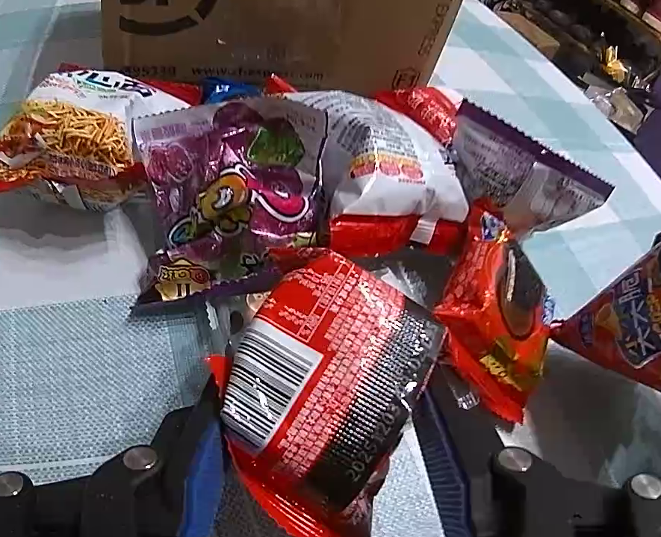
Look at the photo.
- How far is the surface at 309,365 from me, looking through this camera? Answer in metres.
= 0.096
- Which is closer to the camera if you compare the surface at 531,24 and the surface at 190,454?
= surface at 190,454
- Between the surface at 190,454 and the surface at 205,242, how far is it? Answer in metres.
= 0.107
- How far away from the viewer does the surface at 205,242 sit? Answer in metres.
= 0.172
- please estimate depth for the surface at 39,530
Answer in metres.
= 0.057
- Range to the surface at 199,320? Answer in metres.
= 0.183
